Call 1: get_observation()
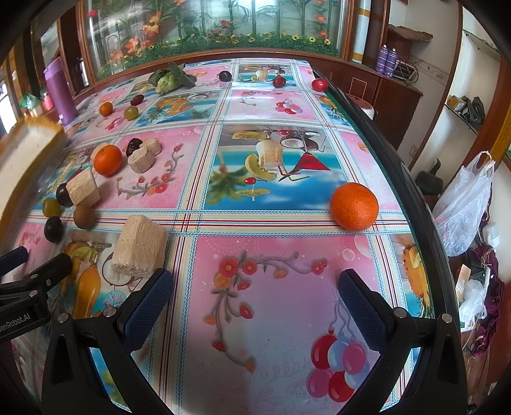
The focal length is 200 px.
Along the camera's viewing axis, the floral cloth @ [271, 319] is 3.9 inches out.
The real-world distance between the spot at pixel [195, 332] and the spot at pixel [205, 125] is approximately 8.5 inches.
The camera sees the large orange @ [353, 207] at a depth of 4.5 inches.
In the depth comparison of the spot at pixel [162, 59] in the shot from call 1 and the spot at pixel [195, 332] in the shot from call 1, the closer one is the spot at pixel [195, 332] in the shot from call 1.
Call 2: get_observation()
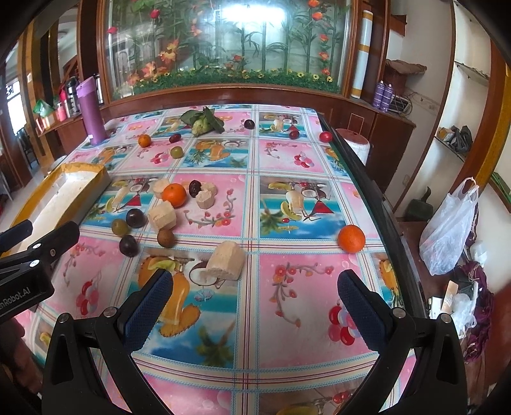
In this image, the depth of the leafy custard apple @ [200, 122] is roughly 16.4 inches.
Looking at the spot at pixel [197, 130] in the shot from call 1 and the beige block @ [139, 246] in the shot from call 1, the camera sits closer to the beige block @ [139, 246] in the shot from call 1.
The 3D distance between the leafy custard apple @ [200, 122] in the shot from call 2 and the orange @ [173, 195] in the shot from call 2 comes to 9.9 inches.
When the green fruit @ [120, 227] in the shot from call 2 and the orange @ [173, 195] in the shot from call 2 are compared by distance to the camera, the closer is the green fruit.
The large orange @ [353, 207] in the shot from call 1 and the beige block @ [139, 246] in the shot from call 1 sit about 5.2 inches from each other.
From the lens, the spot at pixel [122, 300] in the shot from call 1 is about 3.9 inches away.
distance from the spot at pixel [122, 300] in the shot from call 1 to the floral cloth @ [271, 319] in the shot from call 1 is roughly 3.8 inches
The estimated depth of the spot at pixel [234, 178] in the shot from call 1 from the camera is 6.4 inches.
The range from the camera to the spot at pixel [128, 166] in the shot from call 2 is 13.4 inches.
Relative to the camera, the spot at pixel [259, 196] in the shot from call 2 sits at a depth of 11.4 inches.
